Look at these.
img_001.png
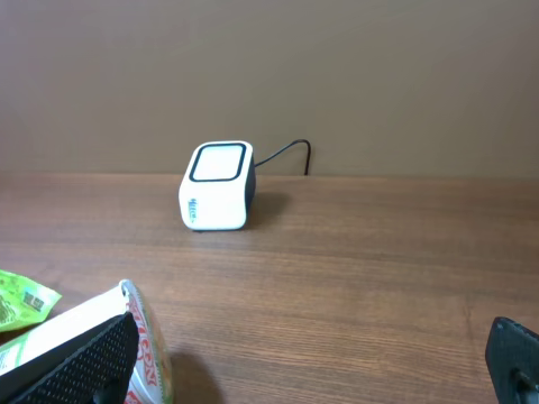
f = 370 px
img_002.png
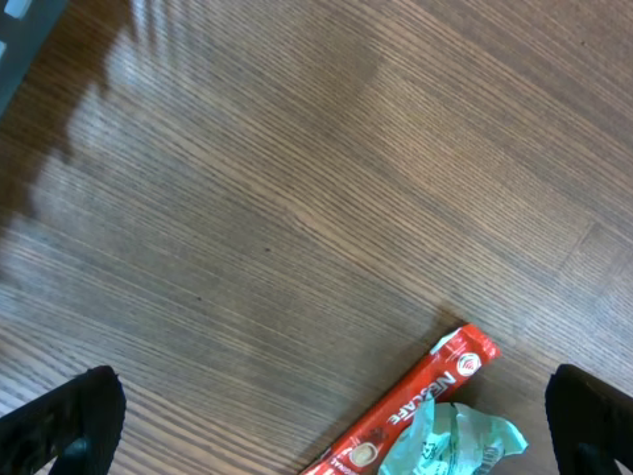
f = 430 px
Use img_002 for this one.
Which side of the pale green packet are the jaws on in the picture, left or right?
left
